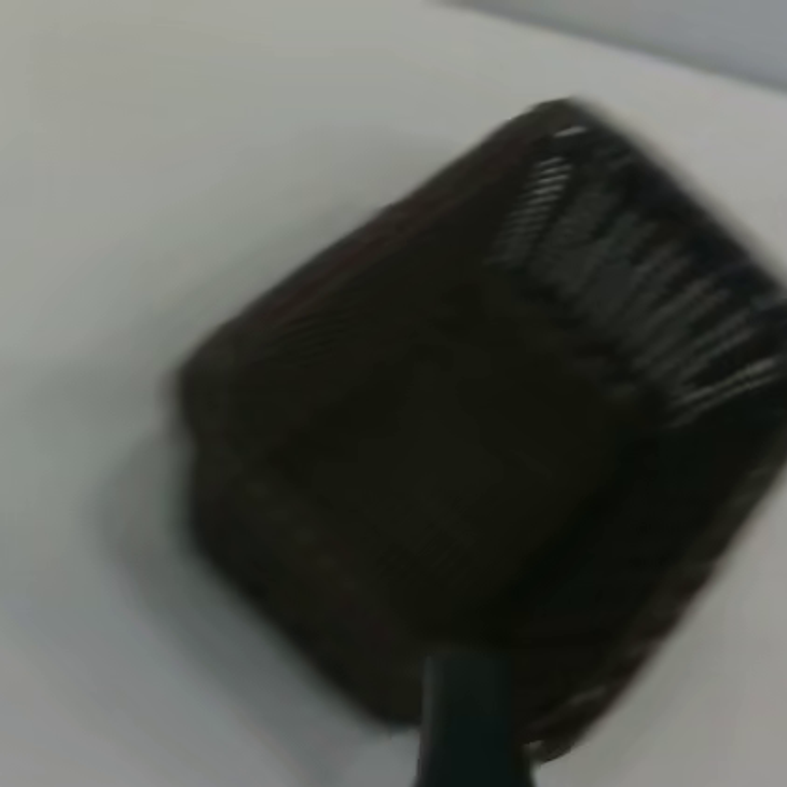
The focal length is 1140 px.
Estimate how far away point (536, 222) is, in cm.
57.2
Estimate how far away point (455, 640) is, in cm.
49.6
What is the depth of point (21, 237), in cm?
54.2
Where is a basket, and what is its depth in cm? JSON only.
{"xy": [502, 424], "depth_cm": 56.5}
